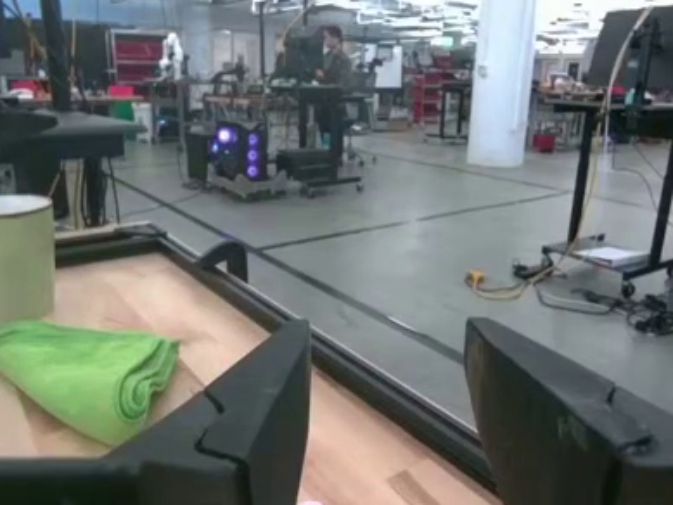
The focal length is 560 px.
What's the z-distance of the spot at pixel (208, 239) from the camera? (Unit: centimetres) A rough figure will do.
Approx. 355 cm
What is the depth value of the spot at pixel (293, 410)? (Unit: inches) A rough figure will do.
Approx. 3 in
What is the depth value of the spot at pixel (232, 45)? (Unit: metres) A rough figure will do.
Approx. 5.42 m
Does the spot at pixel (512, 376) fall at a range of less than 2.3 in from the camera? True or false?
False
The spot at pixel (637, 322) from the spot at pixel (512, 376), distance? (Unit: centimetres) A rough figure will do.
Approx. 283 cm
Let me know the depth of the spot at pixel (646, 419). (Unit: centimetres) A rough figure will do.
Approx. 7 cm
